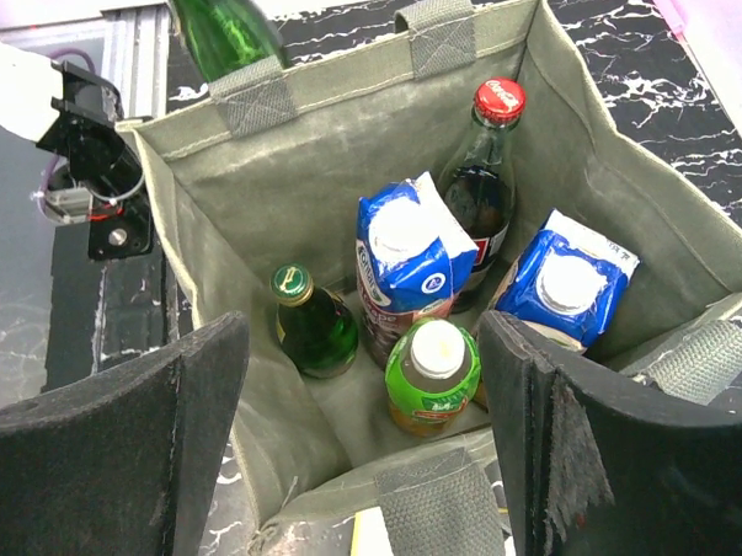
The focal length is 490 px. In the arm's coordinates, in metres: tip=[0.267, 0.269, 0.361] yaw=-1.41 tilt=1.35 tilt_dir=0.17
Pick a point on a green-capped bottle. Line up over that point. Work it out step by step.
Green-capped bottle: pixel (314, 325)
Going straight down, the gripper lands at: (381, 445)
Gap right in the image ≈ -0.050 m
Gap up in the image ≈ 0.075 m
Image right, in the arm's axes = (cos(yaw), sin(yaw)) = (cos(-1.41), sin(-1.41)) = (0.160, -0.987)
Image up, in the arm's axes = (-sin(yaw), cos(yaw)) = (0.987, 0.160)
Move = gap right · image right + gap up · image up = -0.050 · (0.160, -0.987) + 0.075 · (0.987, 0.160) = (0.066, 0.061) m
Goal = tip + move = (0.267, 0.269) + (0.066, 0.061) = (0.333, 0.330) m
Length of the move = √(0.066² + 0.061²) = 0.090 m
Already lined up (within 0.02 m)? 0.090 ≥ 0.02, so no
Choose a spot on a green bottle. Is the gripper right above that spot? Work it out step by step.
Green bottle: pixel (227, 32)
Going straight down, the gripper lands at: (381, 445)
Gap right in the image ≈ -0.095 m
Gap up in the image ≈ 0.222 m
Image right, in the arm's axes = (cos(yaw), sin(yaw)) = (cos(-1.41), sin(-1.41)) = (0.160, -0.987)
Image up, in the arm's axes = (-sin(yaw), cos(yaw)) = (0.987, 0.160)
Move = gap right · image right + gap up · image up = -0.095 · (0.160, -0.987) + 0.222 · (0.987, 0.160) = (0.204, 0.129) m
Goal = tip + move = (0.267, 0.269) + (0.204, 0.129) = (0.471, 0.398) m
Length of the move = √(0.204² + 0.129²) = 0.241 m
Lined up (within 0.02 m)? 0.241 ≥ 0.02, so no
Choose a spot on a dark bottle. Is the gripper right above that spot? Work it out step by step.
Dark bottle: pixel (476, 183)
Going straight down, the gripper lands at: (381, 445)
Gap right in the image ≈ 0.067 m
Gap up in the image ≈ 0.139 m
Image right, in the arm's axes = (cos(yaw), sin(yaw)) = (cos(-1.41), sin(-1.41)) = (0.160, -0.987)
Image up, in the arm's axes = (-sin(yaw), cos(yaw)) = (0.987, 0.160)
Move = gap right · image right + gap up · image up = 0.067 · (0.160, -0.987) + 0.139 · (0.987, 0.160) = (0.148, -0.044) m
Goal = tip + move = (0.267, 0.269) + (0.148, -0.044) = (0.415, 0.225) m
Length of the move = √(0.148² + (-0.044)²) = 0.154 m
Lined up (within 0.02 m)? 0.154 ≥ 0.02, so no
